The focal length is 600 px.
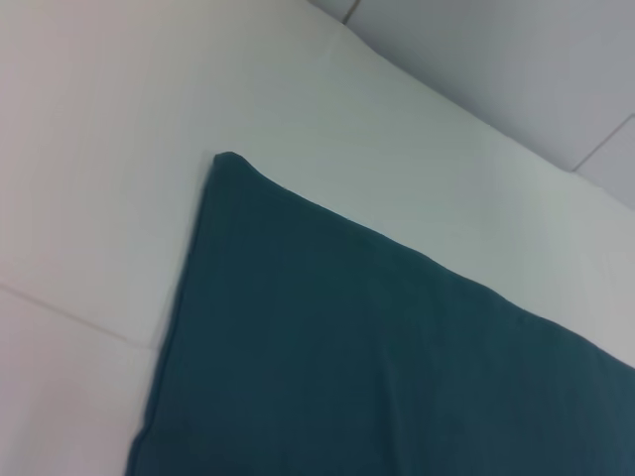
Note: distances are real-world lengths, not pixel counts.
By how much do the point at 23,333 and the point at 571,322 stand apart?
1.476 ft

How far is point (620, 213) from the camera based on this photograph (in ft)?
2.734

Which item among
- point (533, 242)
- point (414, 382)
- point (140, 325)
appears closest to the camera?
point (140, 325)

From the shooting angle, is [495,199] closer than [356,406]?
No

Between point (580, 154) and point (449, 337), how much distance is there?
0.521 meters

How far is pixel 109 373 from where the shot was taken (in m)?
0.271

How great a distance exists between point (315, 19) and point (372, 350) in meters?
0.475

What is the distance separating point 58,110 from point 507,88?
579 millimetres

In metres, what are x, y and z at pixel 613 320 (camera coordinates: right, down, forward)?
(0.293, 0.076, 0.591)

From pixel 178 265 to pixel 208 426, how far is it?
0.098m

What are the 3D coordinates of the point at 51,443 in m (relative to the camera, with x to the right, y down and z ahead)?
(-0.101, 0.079, 0.238)

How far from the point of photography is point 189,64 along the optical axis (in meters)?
0.491

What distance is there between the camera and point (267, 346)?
32.7cm

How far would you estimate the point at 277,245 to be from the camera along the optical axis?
38.8 centimetres

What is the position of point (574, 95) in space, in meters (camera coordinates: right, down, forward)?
(0.335, -0.186, 0.775)

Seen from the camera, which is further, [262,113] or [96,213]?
[262,113]

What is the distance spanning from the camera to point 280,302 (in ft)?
1.162

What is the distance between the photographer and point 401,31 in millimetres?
735

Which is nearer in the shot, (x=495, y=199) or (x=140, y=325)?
(x=140, y=325)

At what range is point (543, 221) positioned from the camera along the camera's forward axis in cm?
66.4

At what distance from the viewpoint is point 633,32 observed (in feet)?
2.370

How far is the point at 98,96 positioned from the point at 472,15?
0.490 m

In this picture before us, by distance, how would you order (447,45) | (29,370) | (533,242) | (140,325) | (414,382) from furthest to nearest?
(447,45)
(533,242)
(414,382)
(140,325)
(29,370)
